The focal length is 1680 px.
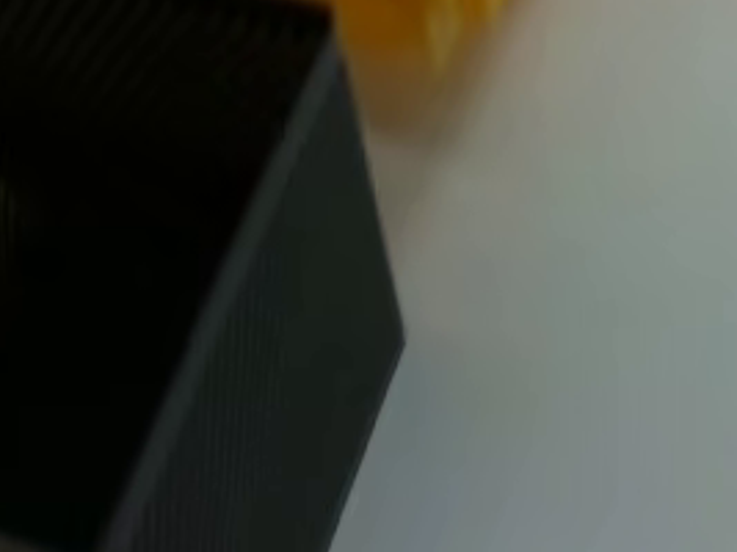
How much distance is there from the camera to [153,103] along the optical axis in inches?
9.48

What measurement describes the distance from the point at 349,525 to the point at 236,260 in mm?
102

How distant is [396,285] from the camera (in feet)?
0.991

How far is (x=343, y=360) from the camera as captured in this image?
255 mm

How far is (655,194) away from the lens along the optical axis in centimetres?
30.5

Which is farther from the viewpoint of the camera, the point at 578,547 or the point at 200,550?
the point at 578,547

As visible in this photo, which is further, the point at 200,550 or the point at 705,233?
the point at 705,233

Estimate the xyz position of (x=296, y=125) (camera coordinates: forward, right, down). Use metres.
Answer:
(0.196, -0.008, -0.018)

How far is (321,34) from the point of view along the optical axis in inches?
7.99

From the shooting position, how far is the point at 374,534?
28.4cm

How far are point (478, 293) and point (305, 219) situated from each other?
9.3 cm

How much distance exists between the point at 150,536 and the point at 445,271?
0.122 meters

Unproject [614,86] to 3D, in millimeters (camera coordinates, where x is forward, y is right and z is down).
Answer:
(314, 46, -35)

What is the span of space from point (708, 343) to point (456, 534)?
54 mm

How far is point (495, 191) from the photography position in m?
0.307

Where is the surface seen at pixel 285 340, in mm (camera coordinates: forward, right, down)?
(220, -11, 8)

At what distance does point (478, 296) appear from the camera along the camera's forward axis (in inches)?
11.79

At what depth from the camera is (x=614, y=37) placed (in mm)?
318

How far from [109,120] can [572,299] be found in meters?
0.092

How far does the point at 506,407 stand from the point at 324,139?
0.096 metres
